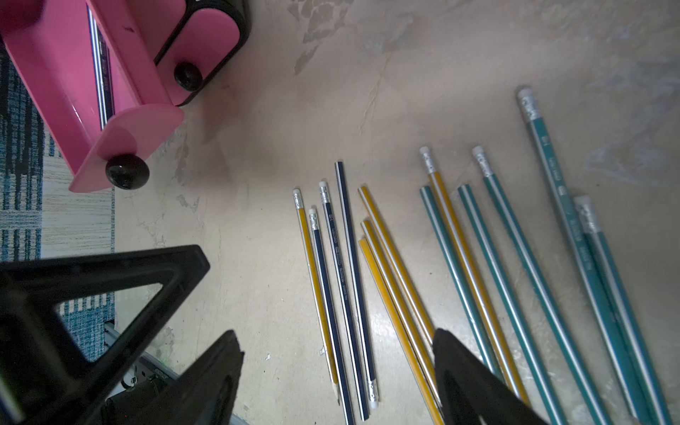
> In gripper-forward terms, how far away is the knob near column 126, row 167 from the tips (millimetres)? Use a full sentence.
The forward offset of the knob near column 126, row 167 from the gripper's fingertips along the approach axis is 140 mm.
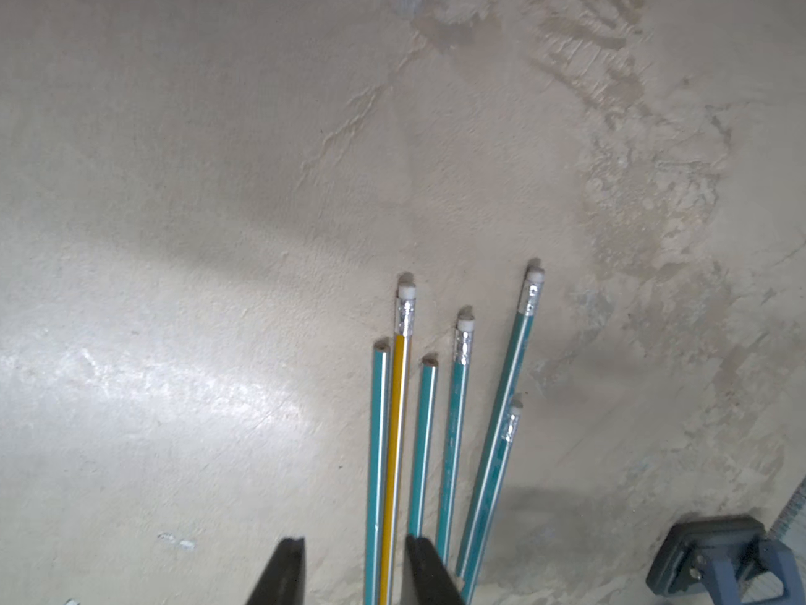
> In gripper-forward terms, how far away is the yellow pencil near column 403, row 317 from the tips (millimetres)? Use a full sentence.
The forward offset of the yellow pencil near column 403, row 317 from the gripper's fingertips along the approach axis is 89 mm.
